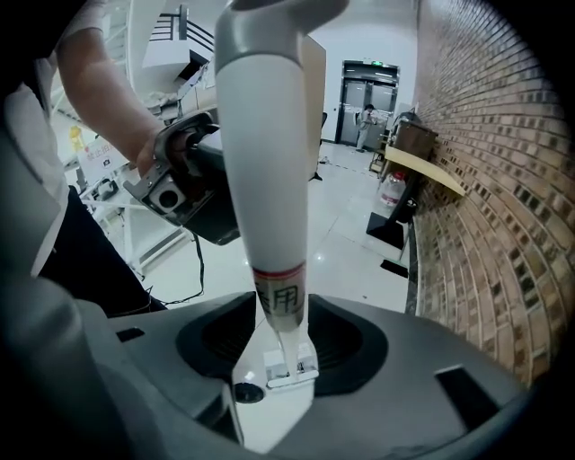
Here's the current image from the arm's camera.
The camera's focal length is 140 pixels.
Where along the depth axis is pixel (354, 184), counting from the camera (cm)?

roughly 189.5 cm

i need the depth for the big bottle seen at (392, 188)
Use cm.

roughly 114.4 cm

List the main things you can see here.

I can see a white tube-shaped object, grey and black gripper parts, a person's arm holding a dark device, a brick wall, a pale floor, a door and a person in the background.

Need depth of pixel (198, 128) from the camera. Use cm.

roughly 10.0 cm

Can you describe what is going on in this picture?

A wide-angle camera looks past a white tube-shaped object toward a bright indoor room with a pale, shiny floor. A person's arm is at the left, holding a dark device, and a brick wall runs along the right. Another person is in the background near a dark-framed door.

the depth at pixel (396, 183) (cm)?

roughly 110.7 cm

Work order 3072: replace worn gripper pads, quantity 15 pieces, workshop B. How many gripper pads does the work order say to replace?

The work order says to replace 15 gripper pads.

